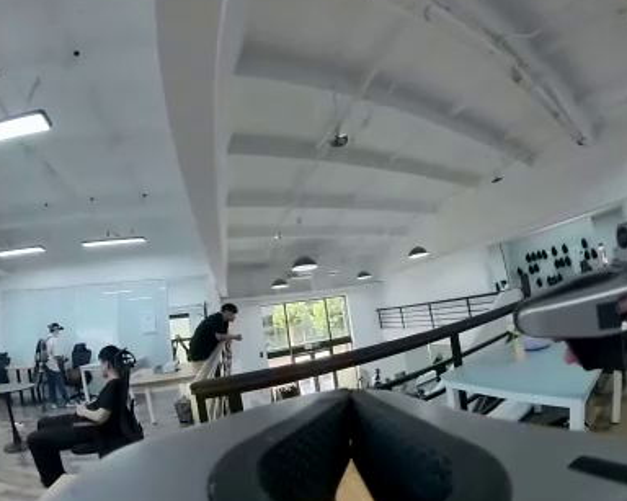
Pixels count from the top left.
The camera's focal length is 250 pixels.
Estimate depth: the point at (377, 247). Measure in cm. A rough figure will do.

roughly 751 centimeters

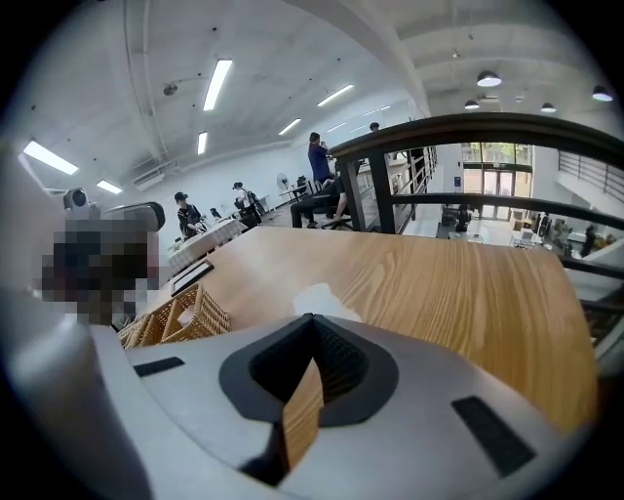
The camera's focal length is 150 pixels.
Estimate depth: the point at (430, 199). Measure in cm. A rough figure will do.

roughly 41 centimeters

